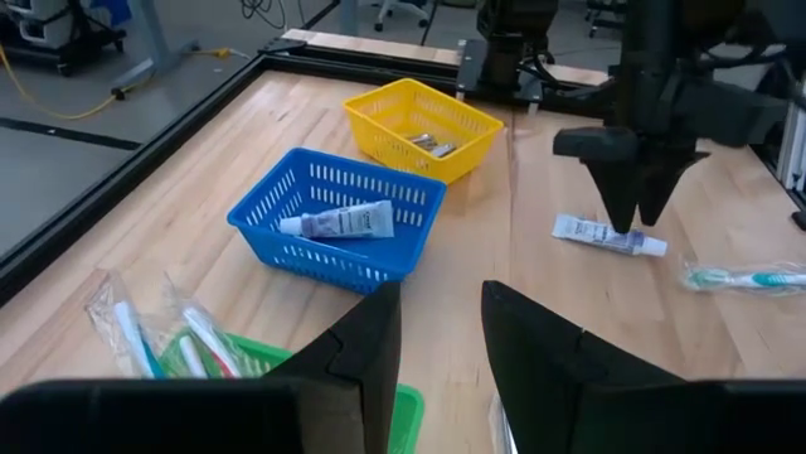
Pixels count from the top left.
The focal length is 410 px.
Does hugging the right side of the frame give more or less clearance from the tube than hugging the left side? Answer: Less
If the gripper and the tube were listed in the camera's left-to-right order, would the tube come first? Answer: No
